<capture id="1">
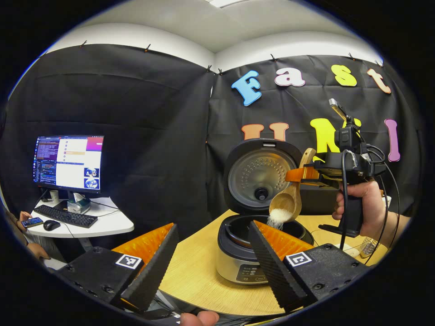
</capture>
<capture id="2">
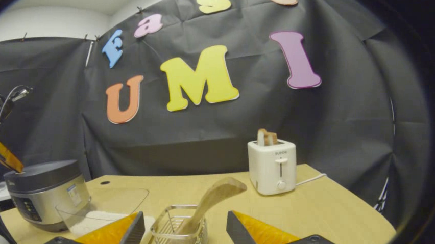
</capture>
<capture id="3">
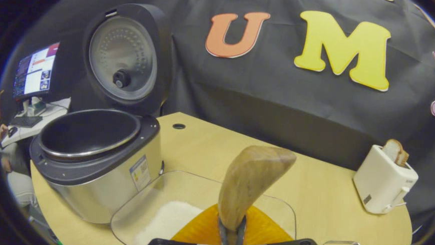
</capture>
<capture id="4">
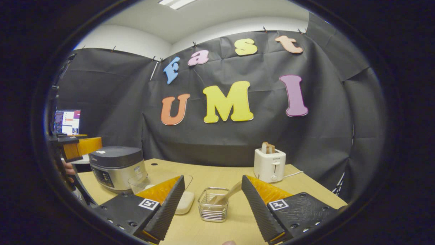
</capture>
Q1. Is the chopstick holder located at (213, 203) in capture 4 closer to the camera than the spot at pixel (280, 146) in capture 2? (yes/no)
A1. yes

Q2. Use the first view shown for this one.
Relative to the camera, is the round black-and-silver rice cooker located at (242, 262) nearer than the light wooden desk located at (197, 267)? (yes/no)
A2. yes

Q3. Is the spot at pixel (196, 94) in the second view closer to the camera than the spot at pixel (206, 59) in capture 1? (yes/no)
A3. yes

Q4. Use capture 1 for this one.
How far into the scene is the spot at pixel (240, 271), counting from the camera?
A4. roughly 7.5 inches

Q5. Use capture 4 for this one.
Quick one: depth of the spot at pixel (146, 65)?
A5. roughly 47.6 inches

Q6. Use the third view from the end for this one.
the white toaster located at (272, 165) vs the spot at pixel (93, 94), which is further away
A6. the spot at pixel (93, 94)

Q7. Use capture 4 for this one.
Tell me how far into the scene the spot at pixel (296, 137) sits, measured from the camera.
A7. roughly 23.1 inches

